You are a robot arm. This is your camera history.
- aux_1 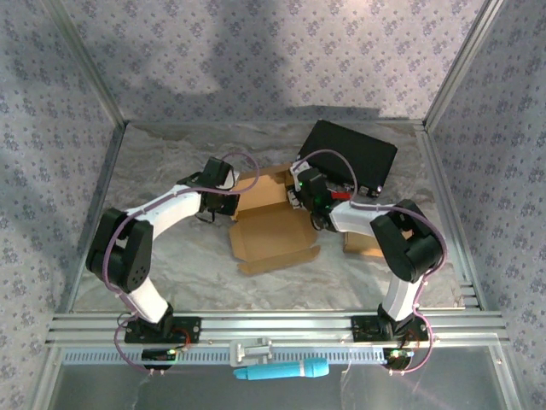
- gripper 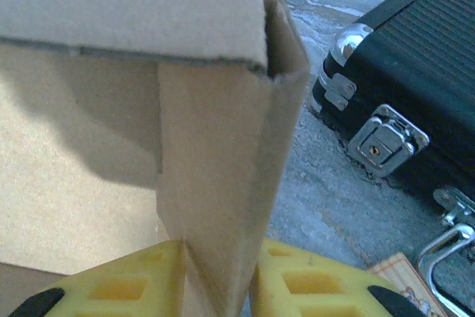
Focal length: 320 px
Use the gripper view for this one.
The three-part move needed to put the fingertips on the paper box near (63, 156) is fifty-one millimetres to the left, eighteen millimetres up and twenty-five millimetres forward.
